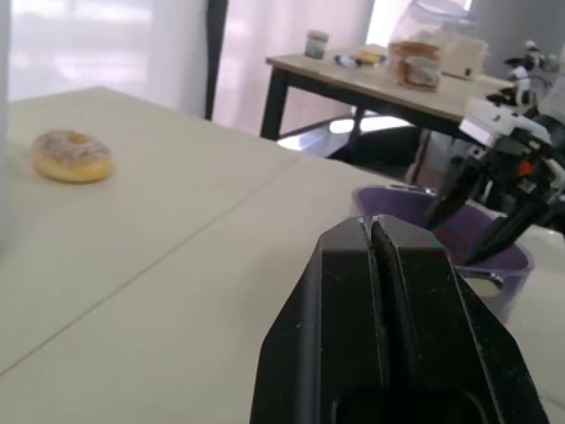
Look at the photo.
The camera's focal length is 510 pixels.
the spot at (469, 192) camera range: 16 inches.
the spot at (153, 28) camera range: 43 inches.
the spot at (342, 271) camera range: 3 inches.
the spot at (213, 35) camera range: 51 inches.
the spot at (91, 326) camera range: 14 inches.
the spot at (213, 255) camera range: 18 inches.
